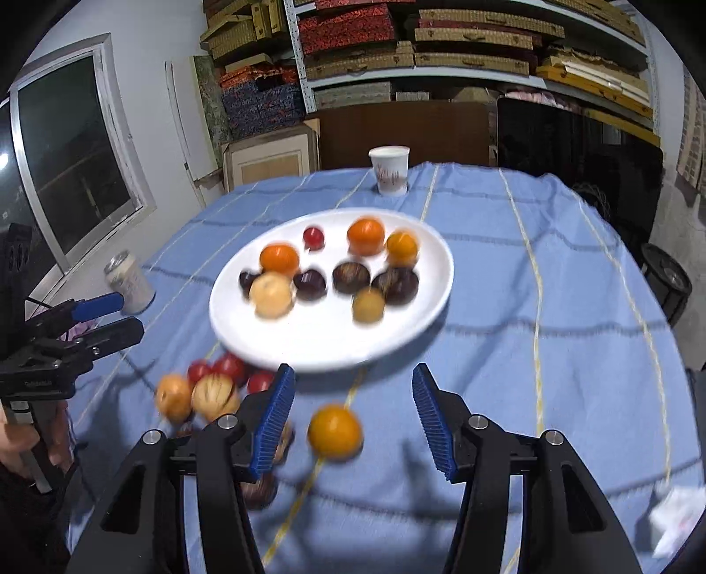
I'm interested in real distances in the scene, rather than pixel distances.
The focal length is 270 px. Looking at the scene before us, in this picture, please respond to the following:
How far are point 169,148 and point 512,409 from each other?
170.3cm

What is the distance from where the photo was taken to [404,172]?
446 millimetres

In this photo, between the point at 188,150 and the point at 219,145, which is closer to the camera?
the point at 188,150

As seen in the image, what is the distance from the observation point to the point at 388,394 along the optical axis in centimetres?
20.0

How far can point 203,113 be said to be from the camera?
1.152 meters

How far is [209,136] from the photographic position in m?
1.262

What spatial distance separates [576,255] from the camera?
27.4cm

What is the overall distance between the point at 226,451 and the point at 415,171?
0.613 meters

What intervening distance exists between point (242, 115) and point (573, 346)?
1.847 meters

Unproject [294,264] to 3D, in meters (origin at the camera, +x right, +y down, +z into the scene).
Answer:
(-0.067, -0.040, 0.295)

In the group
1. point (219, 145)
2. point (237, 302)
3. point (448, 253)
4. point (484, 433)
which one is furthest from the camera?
point (219, 145)

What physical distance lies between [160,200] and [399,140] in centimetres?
127.4

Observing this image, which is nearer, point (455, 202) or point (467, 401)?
point (467, 401)

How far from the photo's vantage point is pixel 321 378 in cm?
21.9

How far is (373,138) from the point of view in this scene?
1141 millimetres

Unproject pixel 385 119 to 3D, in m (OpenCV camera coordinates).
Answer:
(0.144, -0.855, 1.069)

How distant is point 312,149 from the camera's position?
120.6cm
